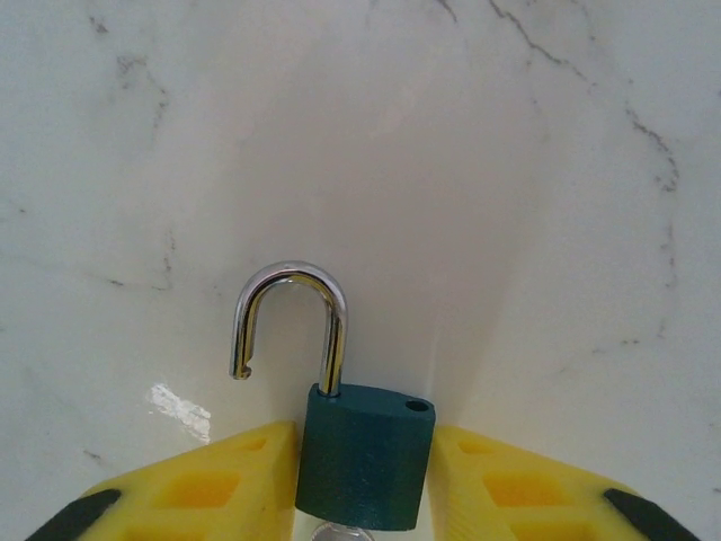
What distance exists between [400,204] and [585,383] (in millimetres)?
54

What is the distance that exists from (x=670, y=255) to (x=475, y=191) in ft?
0.138

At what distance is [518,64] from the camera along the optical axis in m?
0.081

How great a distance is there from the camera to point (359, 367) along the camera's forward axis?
3.58 inches

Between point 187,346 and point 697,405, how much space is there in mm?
108

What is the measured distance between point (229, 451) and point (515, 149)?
0.076 metres

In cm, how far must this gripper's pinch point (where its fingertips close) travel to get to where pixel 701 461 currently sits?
7.4

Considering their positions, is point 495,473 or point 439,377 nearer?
point 495,473

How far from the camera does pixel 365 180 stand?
85 millimetres

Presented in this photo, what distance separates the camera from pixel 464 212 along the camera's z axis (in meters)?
0.086

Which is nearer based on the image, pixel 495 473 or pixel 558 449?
pixel 495 473

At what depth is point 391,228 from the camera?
0.283ft

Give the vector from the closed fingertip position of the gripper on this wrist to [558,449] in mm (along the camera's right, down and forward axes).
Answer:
(42, 2, 2)

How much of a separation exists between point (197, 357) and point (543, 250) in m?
0.073

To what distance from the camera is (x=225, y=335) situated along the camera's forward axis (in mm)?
89

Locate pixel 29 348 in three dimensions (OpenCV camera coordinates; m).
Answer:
(-0.067, 0.015, 0.089)

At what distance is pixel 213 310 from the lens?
0.289ft

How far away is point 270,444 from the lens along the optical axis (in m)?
0.079

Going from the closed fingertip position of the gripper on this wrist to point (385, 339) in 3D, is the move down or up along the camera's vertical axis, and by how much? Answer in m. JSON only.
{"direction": "up", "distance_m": 0.023}

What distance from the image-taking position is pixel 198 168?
0.084 meters

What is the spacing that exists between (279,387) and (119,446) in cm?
3.7

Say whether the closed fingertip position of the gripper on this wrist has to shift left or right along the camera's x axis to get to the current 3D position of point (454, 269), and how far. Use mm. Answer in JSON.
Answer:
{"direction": "right", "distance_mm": 18}

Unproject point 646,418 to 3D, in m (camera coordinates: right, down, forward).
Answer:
(0.061, 0.031, 0.094)

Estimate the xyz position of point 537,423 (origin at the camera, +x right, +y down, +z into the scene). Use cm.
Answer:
(3.8, 3.2, 9.4)
